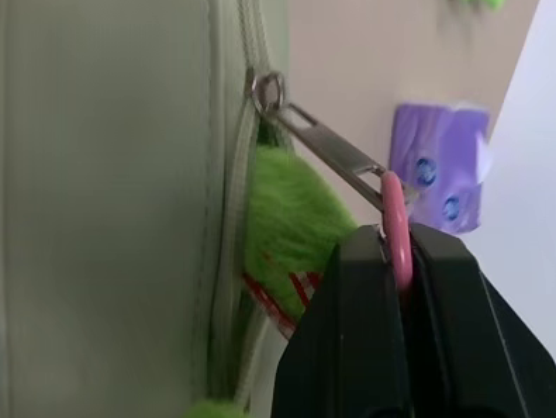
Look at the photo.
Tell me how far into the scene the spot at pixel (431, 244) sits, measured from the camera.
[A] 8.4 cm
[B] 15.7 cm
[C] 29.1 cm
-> [A] 8.4 cm
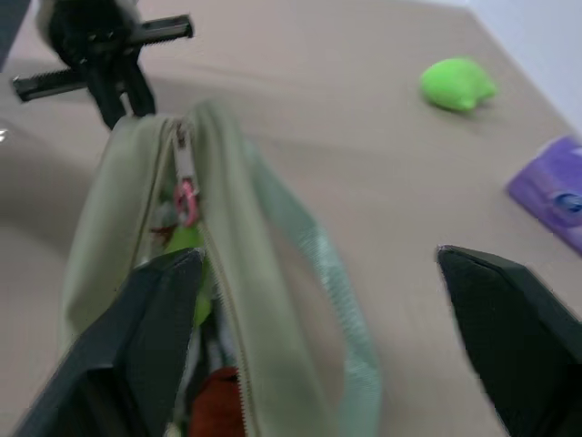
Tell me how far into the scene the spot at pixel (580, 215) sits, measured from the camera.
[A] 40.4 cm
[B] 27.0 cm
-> [A] 40.4 cm
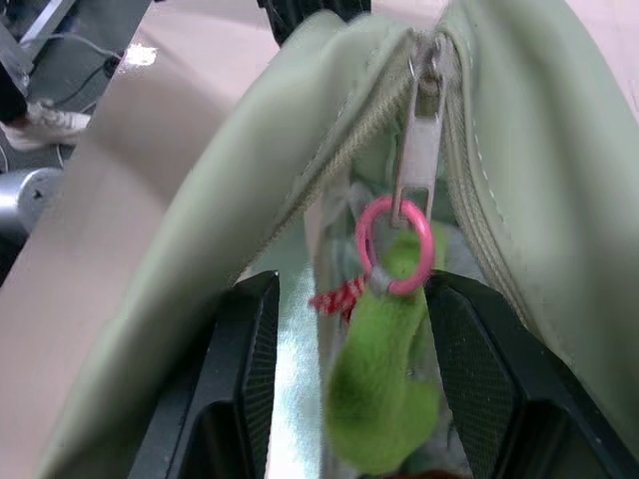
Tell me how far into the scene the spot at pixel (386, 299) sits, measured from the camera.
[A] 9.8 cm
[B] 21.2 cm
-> [A] 9.8 cm
